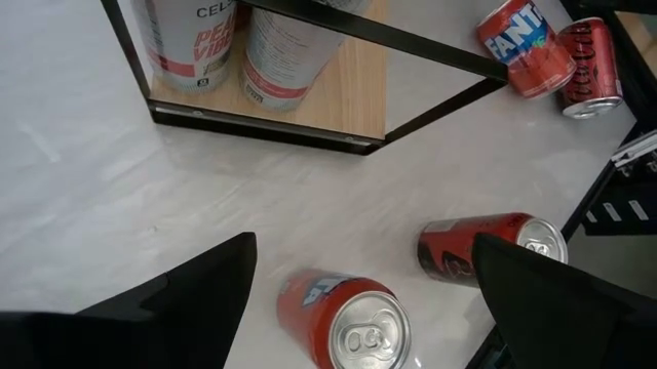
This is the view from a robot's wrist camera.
<question>depth of point (365,287)
Use cm. No need to be exact. Spell it out.</question>
<answer>Twenty centimetres</answer>
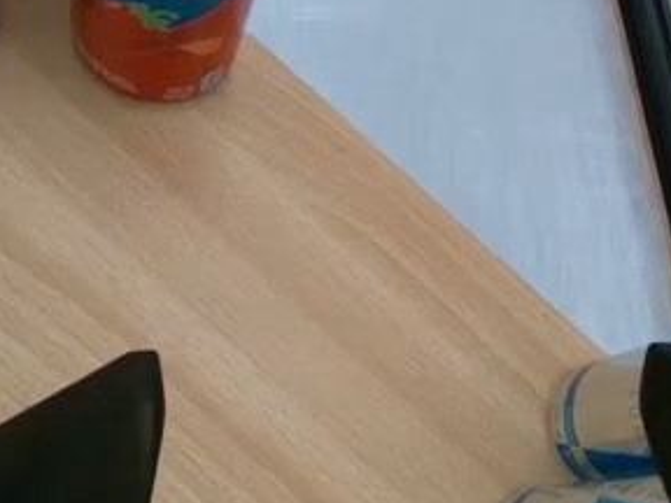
<question>depth of point (655,143)
Use cm. No need to be exact. Spell it out.</question>
<answer>Forty-four centimetres</answer>
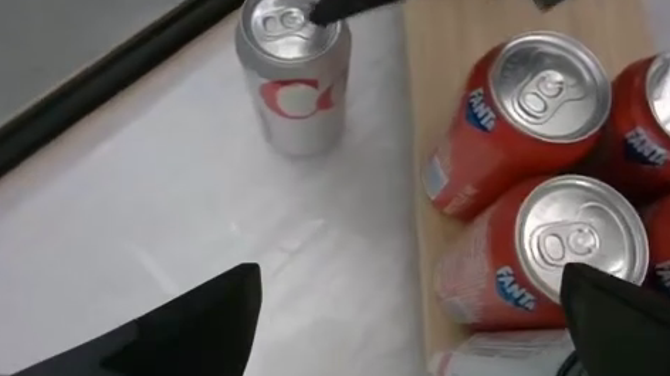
<question>depth of point (217,107)
Use cm. No need to be exact. Spell it out.</question>
<answer>Thirty-seven centimetres</answer>
